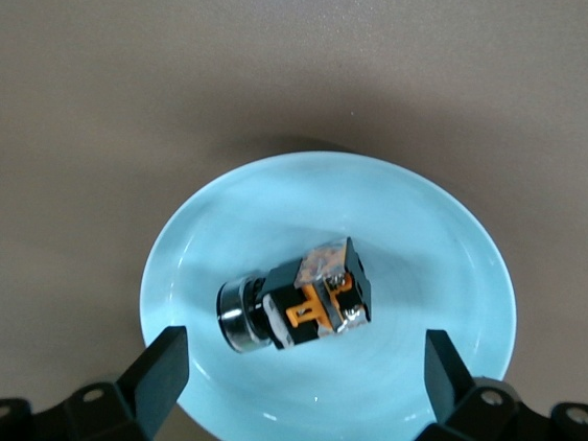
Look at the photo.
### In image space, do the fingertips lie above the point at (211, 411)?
yes

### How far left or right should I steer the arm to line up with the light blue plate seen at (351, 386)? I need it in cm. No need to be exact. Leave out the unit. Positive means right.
2

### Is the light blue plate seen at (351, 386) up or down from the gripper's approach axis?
down

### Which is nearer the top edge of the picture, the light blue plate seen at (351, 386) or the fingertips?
the fingertips

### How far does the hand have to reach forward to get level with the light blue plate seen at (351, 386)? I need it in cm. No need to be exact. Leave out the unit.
5

